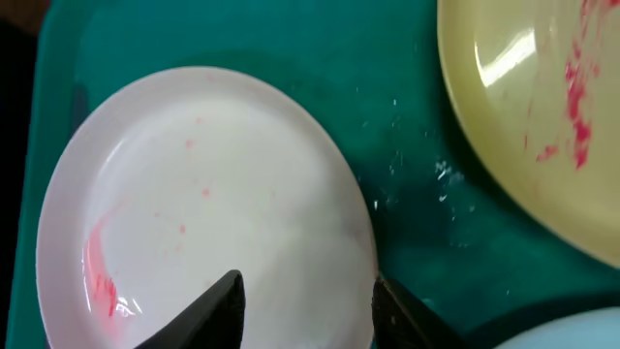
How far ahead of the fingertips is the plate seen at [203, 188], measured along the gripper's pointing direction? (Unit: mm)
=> 79 millimeters forward.
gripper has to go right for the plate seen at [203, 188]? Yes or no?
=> no
